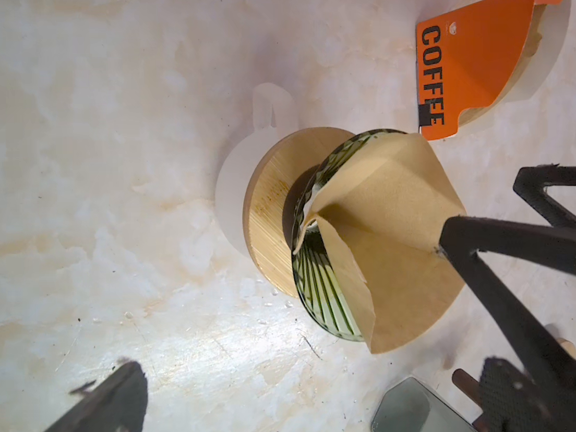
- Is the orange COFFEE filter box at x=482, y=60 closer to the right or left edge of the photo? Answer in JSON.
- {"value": "right"}
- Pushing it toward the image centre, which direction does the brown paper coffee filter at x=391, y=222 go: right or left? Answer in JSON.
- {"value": "left"}
